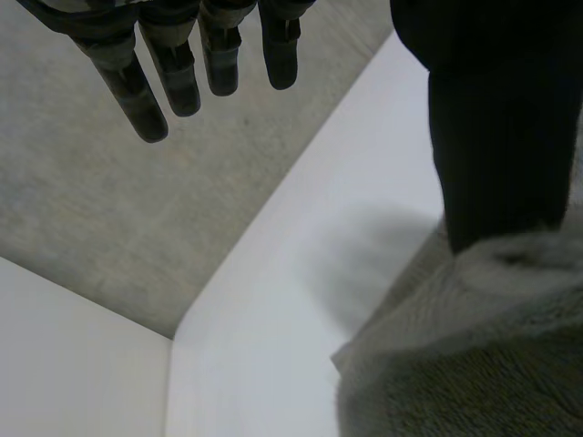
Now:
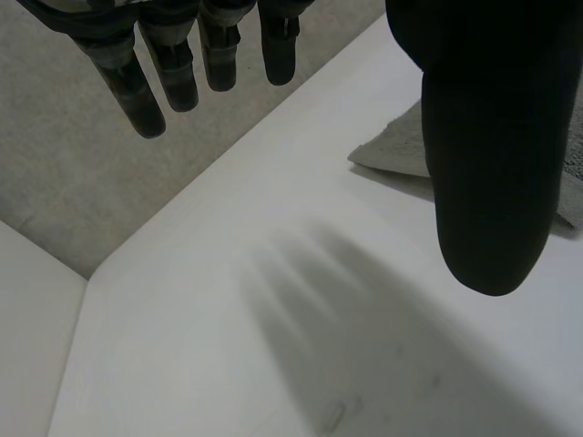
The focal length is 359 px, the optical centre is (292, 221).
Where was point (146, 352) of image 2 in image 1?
out of view
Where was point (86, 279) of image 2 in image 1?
[171, 338]
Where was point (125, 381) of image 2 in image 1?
out of view
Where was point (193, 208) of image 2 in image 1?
[273, 240]
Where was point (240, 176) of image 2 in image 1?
[322, 189]
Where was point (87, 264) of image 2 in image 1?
[168, 321]
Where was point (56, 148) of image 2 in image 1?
[113, 201]
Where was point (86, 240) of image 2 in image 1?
[161, 296]
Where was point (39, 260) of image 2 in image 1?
[117, 329]
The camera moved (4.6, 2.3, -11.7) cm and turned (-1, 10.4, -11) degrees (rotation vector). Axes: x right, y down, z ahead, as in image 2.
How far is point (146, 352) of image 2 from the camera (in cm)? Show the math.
Same point in image 1: out of view, so can't triangulate
Estimated depth ≈ 35.3 cm
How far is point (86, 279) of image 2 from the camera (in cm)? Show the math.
Same point in image 1: (171, 338)
Lens distortion: small
Corrected for the turn = (171, 338) rotated by (1, -10.4, 11) degrees = (72, 307)
Disparity in y = 307 − 279 = 28 px
Pixels from centre = 307 − 221 = 86 px
Depth = (focal length × move down − pixels from centre × move ahead) ÷ disparity = (359 × 2.3 − 86 × (-11.7)) ÷ 28 = (825.7 − (-1006.2)) ÷ 28 = 1831.9 ÷ 28 = 65.4 cm
